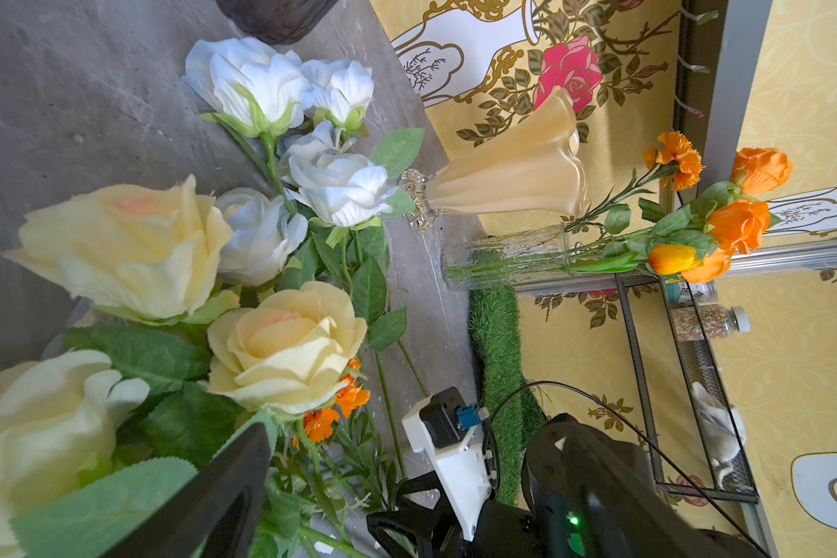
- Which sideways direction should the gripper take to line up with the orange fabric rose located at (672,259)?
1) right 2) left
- 1
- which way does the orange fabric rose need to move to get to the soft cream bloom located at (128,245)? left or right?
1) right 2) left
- 2
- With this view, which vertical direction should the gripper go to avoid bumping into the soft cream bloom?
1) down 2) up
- 1
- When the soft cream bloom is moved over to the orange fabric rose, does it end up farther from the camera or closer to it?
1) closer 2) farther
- 2
